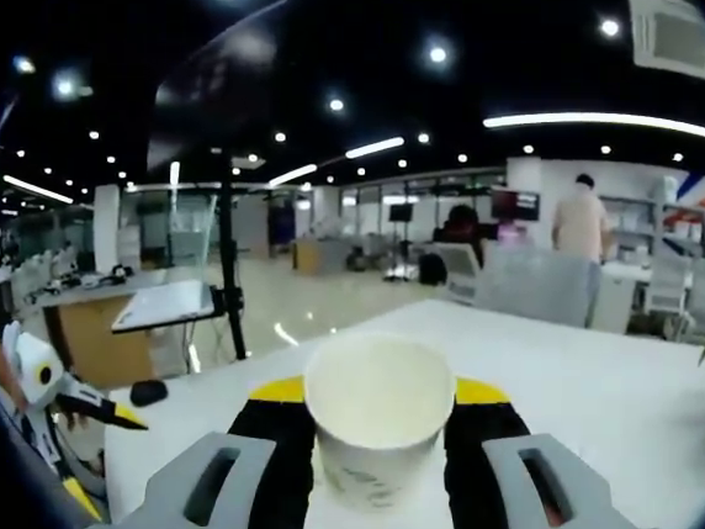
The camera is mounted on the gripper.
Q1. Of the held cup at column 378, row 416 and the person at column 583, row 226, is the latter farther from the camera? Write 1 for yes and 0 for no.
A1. 1

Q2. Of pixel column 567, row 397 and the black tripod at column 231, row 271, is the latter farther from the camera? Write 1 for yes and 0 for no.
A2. 1

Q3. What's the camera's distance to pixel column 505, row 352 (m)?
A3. roughly 0.584 meters

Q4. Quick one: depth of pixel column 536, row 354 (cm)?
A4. roughly 54.1 centimeters

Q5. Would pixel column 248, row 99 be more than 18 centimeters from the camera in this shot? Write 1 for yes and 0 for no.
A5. 1

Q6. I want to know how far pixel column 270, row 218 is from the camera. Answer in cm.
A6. roughly 589.0 centimeters

